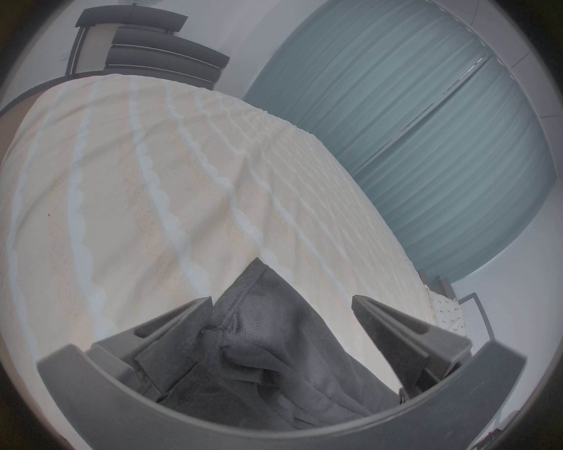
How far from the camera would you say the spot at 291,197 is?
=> around 27.4 centimetres
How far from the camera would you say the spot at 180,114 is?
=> around 20.7 centimetres
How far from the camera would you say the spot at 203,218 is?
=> around 13.7 centimetres
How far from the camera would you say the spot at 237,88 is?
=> around 144.1 centimetres
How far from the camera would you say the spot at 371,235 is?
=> around 49.9 centimetres
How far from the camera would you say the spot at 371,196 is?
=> around 129.7 centimetres
